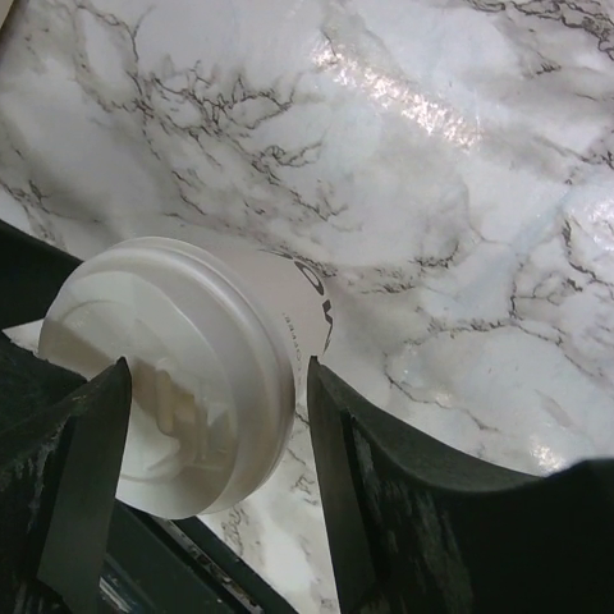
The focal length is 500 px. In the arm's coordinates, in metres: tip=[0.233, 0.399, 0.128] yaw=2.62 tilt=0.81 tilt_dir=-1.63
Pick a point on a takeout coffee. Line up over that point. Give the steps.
Takeout coffee: pixel (175, 385)
Where the gripper would land: (216, 376)
Offset right in the image ~ -0.008 m
Offset up in the image ~ 0.000 m
Image right, in the arm's axes = (cos(yaw), sin(yaw)) = (cos(2.62), sin(2.62)) = (-0.867, 0.498)
Image up, in the arm's axes = (-sin(yaw), cos(yaw)) = (-0.498, -0.867)
Move = offset right * image right + offset up * image up = -0.008 * (-0.867, 0.498) + 0.000 * (-0.498, -0.867) = (0.007, -0.004) m
Goal = tip + move = (0.233, 0.399) + (0.007, -0.004) = (0.240, 0.395) m
Length of the move = sqrt(0.007**2 + (-0.004)**2) = 0.008 m
Lined up before moving (within 0.02 m)? 0.008 < 0.02, so yes
